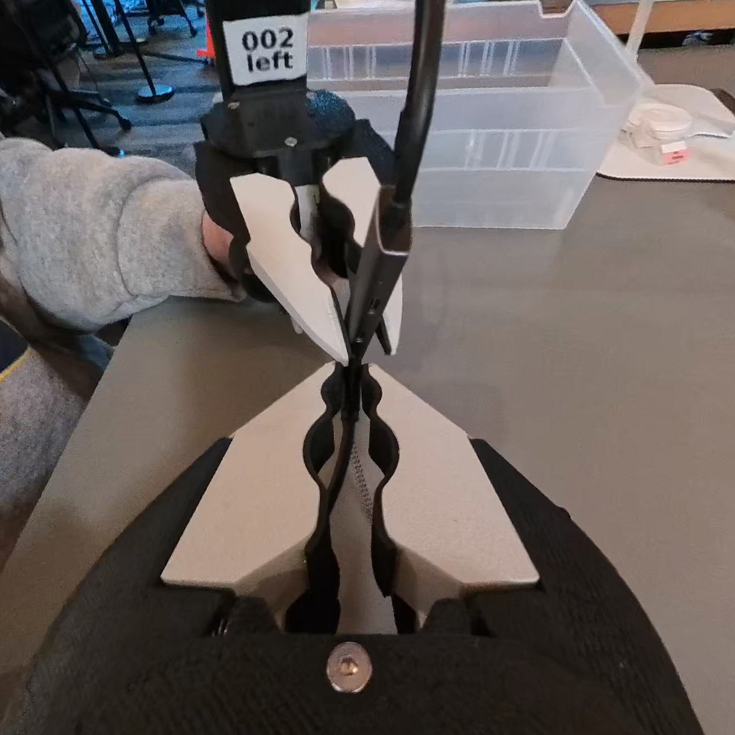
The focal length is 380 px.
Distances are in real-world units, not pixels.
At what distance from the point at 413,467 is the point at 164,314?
0.883 feet

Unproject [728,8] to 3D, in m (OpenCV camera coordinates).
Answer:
(0.485, -0.478, 0.584)

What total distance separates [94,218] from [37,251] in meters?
0.06

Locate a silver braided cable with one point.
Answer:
(364,483)

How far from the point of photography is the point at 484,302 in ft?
0.95

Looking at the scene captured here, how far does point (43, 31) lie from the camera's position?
1.96 metres

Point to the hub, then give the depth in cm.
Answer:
[383,260], 10.2 cm

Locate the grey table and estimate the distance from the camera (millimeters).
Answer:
(589, 388), 239 millimeters

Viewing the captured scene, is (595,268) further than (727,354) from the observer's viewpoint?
Yes

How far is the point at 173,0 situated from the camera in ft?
12.33

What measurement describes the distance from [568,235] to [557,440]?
0.20m

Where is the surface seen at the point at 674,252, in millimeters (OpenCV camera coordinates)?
(239, -87, 320)

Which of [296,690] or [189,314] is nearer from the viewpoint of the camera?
[296,690]

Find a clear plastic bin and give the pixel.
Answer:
(516, 140)

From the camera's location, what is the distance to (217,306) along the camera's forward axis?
294 millimetres

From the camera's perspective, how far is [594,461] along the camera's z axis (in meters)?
0.21

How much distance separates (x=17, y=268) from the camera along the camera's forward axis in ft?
0.94

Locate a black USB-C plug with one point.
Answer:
[350, 388]

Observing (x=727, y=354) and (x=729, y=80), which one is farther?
(x=729, y=80)

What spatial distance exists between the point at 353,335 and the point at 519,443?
0.13m

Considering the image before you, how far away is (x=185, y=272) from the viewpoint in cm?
27.2

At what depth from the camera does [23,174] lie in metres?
0.28
